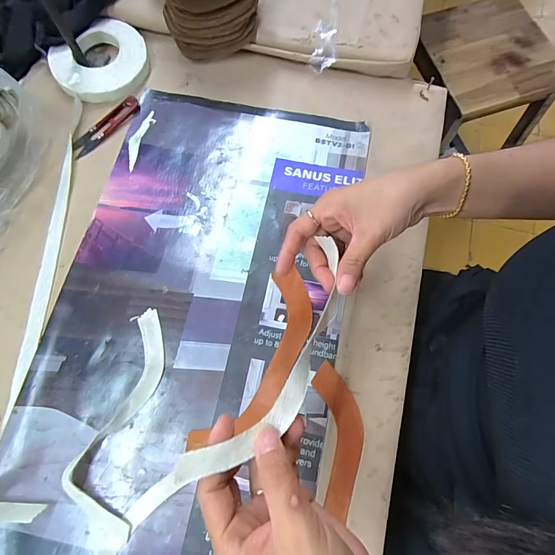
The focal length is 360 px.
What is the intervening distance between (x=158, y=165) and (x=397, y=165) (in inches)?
11.10

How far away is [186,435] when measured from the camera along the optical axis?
0.340 m

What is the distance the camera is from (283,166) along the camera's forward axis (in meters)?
0.429

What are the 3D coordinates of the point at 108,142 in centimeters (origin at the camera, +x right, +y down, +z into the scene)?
(-20.2, -16.1, 43.5)

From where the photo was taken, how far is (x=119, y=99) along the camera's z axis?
45.1 cm

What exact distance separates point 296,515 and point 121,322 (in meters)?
0.257

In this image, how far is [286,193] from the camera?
1.367 ft

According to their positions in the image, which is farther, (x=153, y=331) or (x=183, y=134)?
(x=183, y=134)

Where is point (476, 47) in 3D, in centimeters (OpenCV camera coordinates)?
(42.1, -48.6, 77.1)

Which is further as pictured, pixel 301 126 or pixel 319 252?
pixel 301 126

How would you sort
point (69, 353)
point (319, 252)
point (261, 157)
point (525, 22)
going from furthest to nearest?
point (525, 22), point (261, 157), point (69, 353), point (319, 252)

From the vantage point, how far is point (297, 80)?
45.9cm

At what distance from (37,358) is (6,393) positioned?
0.042 meters

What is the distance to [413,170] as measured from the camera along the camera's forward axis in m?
0.293

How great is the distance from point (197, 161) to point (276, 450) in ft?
1.099

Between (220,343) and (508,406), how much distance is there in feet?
0.802

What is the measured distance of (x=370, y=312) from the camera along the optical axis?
0.376 m

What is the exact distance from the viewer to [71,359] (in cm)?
35.9

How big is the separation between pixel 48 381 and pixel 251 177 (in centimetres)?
29.7

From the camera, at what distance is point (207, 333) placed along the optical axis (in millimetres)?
368

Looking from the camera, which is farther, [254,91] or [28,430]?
[254,91]

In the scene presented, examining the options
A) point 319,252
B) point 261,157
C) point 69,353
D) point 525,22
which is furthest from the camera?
point 525,22

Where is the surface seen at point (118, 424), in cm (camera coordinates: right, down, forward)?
(-14.9, 13.7, 34.1)
